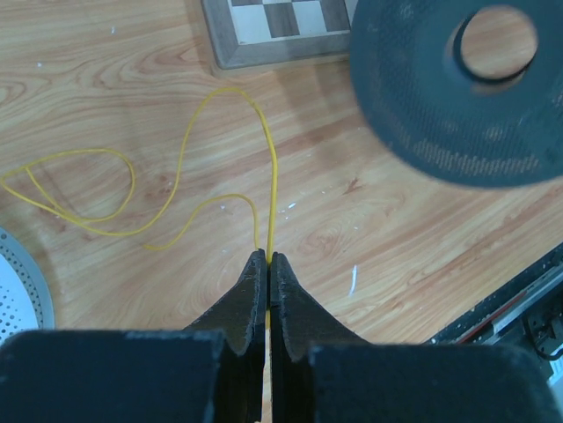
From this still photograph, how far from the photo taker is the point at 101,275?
0.307 metres

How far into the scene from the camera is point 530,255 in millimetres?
524

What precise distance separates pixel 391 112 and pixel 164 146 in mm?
192

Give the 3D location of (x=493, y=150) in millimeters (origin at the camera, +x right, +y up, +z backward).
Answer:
(158, 45, -285)

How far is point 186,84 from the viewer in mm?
339

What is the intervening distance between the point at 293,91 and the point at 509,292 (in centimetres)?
39.1

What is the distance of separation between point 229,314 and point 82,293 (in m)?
0.265

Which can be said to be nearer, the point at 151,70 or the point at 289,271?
the point at 289,271

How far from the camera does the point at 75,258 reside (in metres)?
0.299

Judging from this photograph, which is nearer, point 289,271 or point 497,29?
point 289,271

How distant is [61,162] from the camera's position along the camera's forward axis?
29.7cm

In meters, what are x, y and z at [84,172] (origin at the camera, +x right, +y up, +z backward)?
(-0.160, 0.032, -0.303)

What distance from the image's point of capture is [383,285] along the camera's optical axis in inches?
16.58

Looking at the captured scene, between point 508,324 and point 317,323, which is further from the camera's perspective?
point 508,324

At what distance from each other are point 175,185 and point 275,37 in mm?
162

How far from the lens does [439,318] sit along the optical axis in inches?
17.88

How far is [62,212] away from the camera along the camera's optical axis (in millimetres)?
296

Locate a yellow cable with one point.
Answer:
[274,185]
